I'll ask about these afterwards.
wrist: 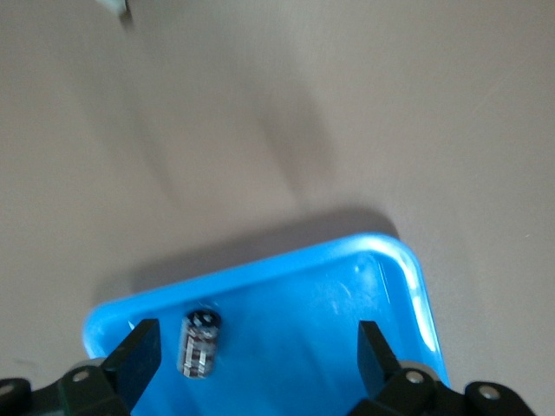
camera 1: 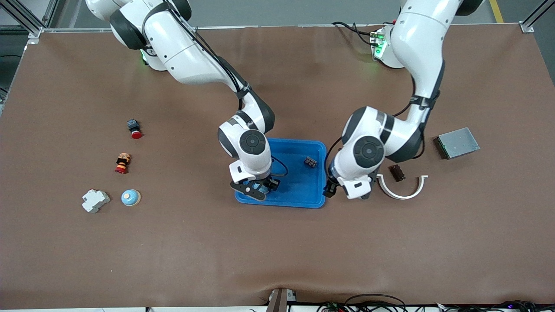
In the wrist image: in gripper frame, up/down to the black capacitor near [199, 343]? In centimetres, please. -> About 4.5 cm down.
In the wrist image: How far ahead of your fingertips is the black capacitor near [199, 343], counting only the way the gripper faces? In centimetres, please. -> It's 8.5 cm.
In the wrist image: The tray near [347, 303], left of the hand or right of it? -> Right, that's it.
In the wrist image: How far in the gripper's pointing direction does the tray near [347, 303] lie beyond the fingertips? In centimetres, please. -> Approx. 10.0 cm.
